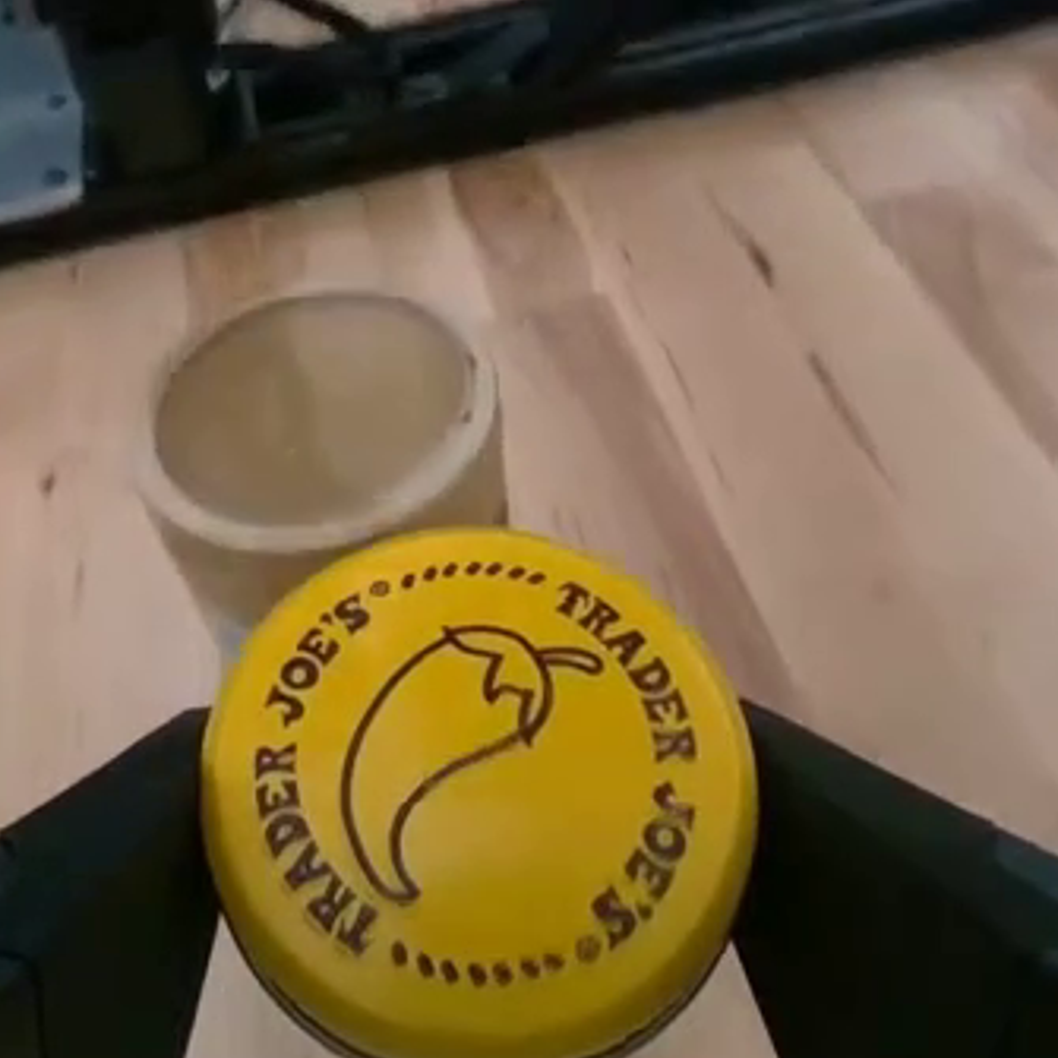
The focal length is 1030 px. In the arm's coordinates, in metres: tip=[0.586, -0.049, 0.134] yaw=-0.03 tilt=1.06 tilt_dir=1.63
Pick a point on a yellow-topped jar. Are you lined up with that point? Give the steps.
Yellow-topped jar: pixel (472, 806)
Going straight down, the gripper lands at: (475, 751)
Offset right in the image: about 0.000 m
Offset up in the image: about -0.016 m
Image right, in the arm's axes = (cos(yaw), sin(yaw)) = (cos(-0.03), sin(-0.03)) = (1.000, -0.030)
Image up, in the arm's axes = (-sin(yaw), cos(yaw)) = (0.030, 1.000)
Move = offset right * image right + offset up * image up = 0.000 * (1.000, -0.030) + (-0.016) * (0.030, 1.000) = (0.000, -0.016) m
Target = tip + move = (0.586, -0.049) + (0.000, -0.016) = (0.586, -0.065) m
Distance to move = sqrt(0.000^2 + (-0.016)^2) = 0.016 m
Lined up (within 0.02 m)? 0.016 < 0.02, so yes
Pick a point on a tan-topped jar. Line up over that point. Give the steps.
Tan-topped jar: pixel (323, 437)
Going straight down, the gripper lands at: (475, 751)
Offset right in the image: about -0.020 m
Offset up in the image: about 0.062 m
Image right, in the arm's axes = (cos(yaw), sin(yaw)) = (cos(-0.03), sin(-0.03)) = (1.000, -0.030)
Image up, in the arm's axes = (-sin(yaw), cos(yaw)) = (0.030, 1.000)
Move = offset right * image right + offset up * image up = -0.020 * (1.000, -0.030) + 0.062 * (0.030, 1.000) = (-0.018, 0.063) m
Target = tip + move = (0.586, -0.049) + (-0.018, 0.063) = (0.568, 0.014) m
Distance to move = sqrt((-0.018)^2 + 0.063^2) = 0.066 m
Lined up before the move (within 0.02 m)? 0.066 >= 0.02, so no
